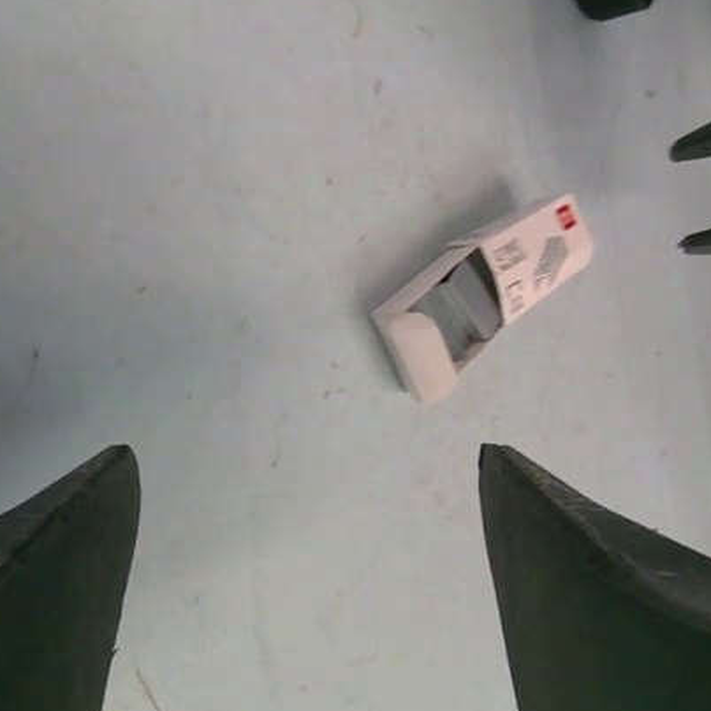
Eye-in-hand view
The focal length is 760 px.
<question>What depth would a depth sensor at the camera report for the small white box?</question>
<answer>The distance from the camera to the small white box comes out to 24.2 centimetres.</answer>
<question>Width of the small white box greater than 6 centimetres? Answer yes or no.</question>
<answer>No.</answer>
